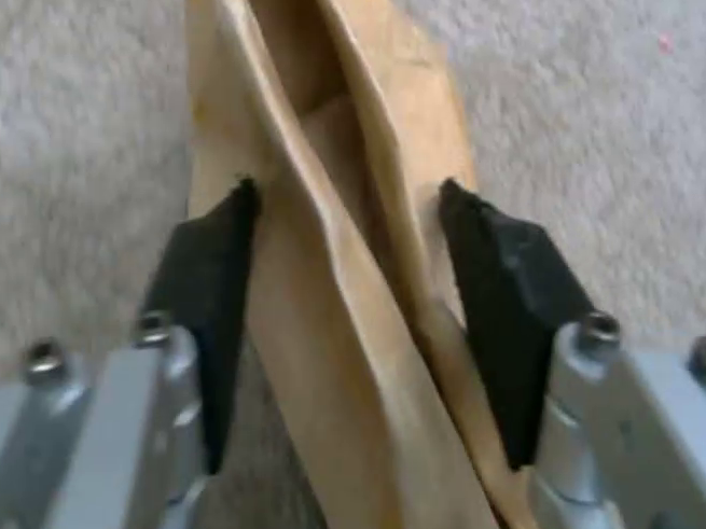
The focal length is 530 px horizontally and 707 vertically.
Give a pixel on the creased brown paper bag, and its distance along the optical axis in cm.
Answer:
[336, 267], 10.3 cm

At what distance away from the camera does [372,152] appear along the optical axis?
0.129 meters

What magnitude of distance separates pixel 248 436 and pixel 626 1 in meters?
0.289

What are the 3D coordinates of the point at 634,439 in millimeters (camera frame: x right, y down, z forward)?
(38, 17, 74)

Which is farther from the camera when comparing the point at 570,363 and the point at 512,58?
the point at 512,58

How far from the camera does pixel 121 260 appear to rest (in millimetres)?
128

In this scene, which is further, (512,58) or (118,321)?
(512,58)

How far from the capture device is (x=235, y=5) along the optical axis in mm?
99

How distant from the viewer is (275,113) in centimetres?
10.4

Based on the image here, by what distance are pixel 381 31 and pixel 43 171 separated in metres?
0.089

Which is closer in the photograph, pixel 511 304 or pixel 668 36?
pixel 511 304

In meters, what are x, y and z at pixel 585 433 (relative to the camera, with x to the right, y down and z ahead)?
(0.036, 0.019, 0.085)

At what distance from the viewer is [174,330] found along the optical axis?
7.8 cm

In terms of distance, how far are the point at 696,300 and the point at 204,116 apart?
23.5 centimetres

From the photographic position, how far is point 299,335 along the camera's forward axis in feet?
0.384

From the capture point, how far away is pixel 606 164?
0.247 metres

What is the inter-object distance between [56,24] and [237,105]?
0.066 m

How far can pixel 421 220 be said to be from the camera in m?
0.127
